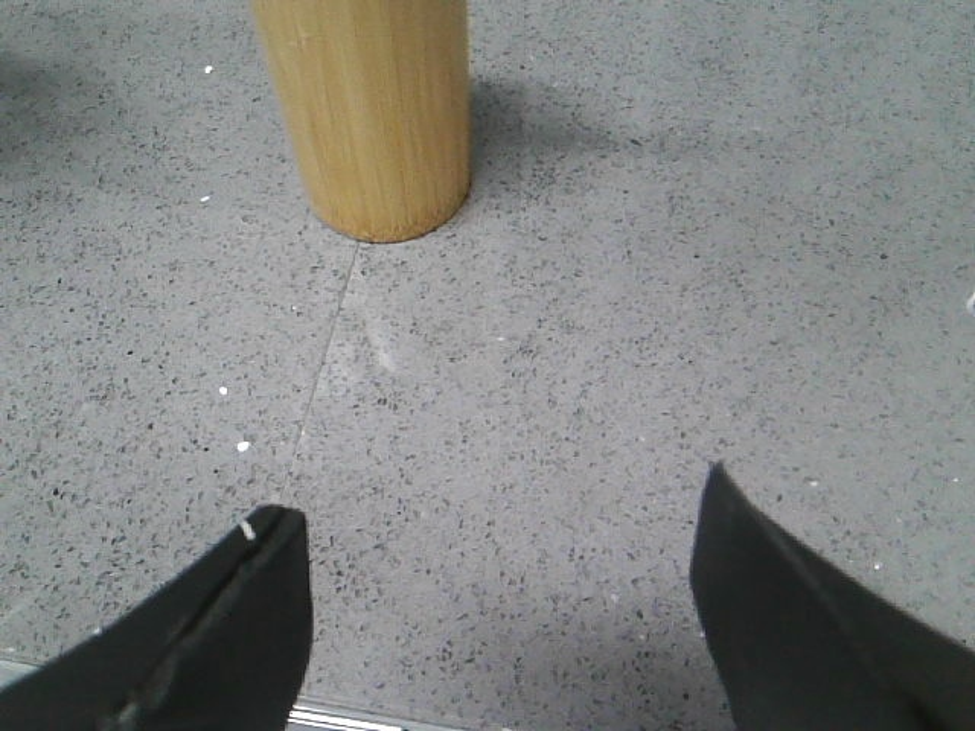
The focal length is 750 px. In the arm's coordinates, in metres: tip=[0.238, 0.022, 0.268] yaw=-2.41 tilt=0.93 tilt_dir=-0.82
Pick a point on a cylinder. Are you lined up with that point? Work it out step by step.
Cylinder: pixel (367, 72)
Where the gripper would land if it went straight down: (515, 701)
Offset right in the picture ≈ -0.044 m
Offset up in the picture ≈ 0.190 m
Picture right, in the arm's axes = (cos(yaw), sin(yaw)) = (cos(-2.41), sin(-2.41)) = (-0.744, -0.668)
Picture up, in the arm's axes = (-sin(yaw), cos(yaw)) = (0.668, -0.744)
Move = offset right × picture right + offset up × picture up = -0.044 × (-0.744, -0.668) + 0.190 × (0.668, -0.744) = (0.160, -0.112) m
Target = tip + move = (0.238, 0.022) + (0.160, -0.112) = (0.398, -0.090) m
Length of the move = √(0.160² + (-0.112)²) = 0.195 m
Lined up (within 0.02 m)? 0.195 ≥ 0.02, so no
